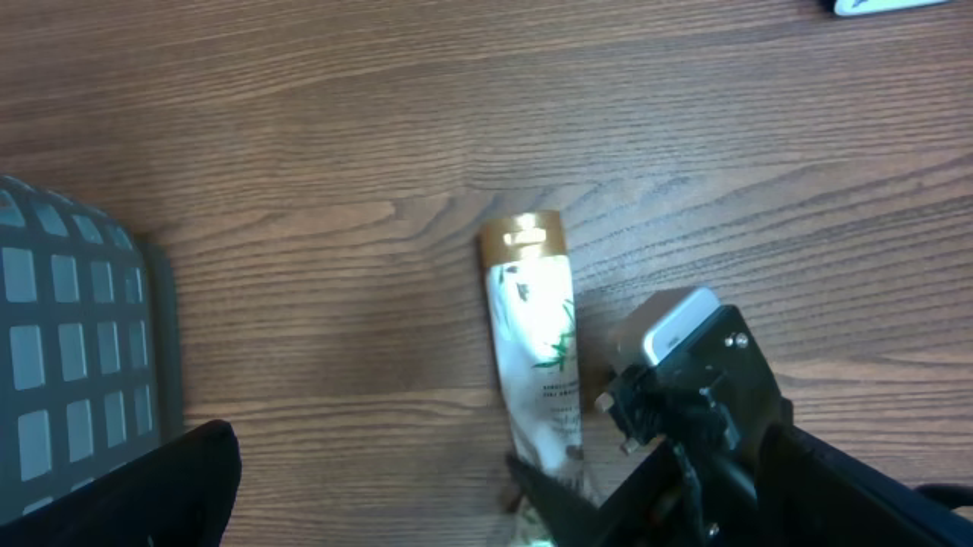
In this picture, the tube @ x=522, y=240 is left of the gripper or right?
right
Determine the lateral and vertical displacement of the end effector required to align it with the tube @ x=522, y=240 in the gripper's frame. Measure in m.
0.018 to the right, then 0.030 down
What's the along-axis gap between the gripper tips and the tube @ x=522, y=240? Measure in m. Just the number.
0.181
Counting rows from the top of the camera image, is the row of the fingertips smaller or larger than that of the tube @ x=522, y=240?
larger
